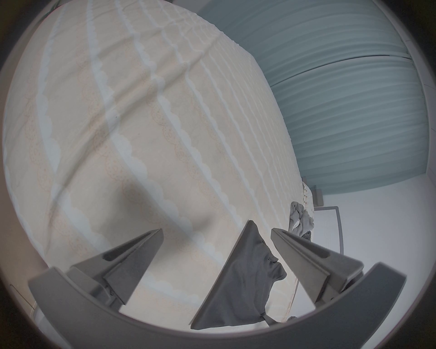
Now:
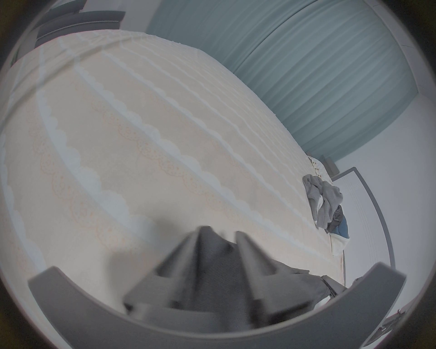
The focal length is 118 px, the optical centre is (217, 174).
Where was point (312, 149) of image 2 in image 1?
[308, 177]
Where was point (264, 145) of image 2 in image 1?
[277, 177]
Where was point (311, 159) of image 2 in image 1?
[304, 186]
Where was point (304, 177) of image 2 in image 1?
[292, 203]
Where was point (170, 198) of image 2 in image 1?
[246, 209]
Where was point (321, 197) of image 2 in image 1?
[298, 221]
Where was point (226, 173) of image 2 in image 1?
[260, 198]
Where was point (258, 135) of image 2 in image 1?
[276, 169]
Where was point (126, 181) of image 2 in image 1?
[236, 200]
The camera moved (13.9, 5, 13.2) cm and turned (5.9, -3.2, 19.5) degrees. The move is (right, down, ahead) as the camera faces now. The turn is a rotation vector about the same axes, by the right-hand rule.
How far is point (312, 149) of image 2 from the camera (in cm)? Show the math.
Match in image 1: (308, 177)
Lens distortion: too large to triangulate
Estimated depth ≈ 125.0 cm
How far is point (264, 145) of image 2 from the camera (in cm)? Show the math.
Match in image 1: (277, 177)
Lens distortion: too large to triangulate
Estimated depth ≈ 29.9 cm
